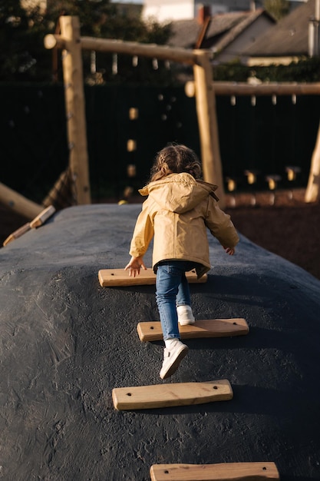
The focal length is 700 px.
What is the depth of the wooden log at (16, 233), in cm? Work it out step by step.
Edge pixels: (2, 244), (30, 224)
True span ≈ 38.7 cm
Apparent span = √((30 − 2)² + (244 − 224)²) = 34 px
Depth = focal length × true span / apparent span = 700 × 38.7 / 34 = 796.8 cm
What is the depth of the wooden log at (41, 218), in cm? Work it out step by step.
Edge pixels: (31, 228), (54, 206)
True span ≈ 36.8 cm
Apparent span = √((54 − 31)² + (228 − 206)²) = 32 px
Depth = focal length × true span / apparent span = 700 × 36.8 / 32 = 805.0 cm
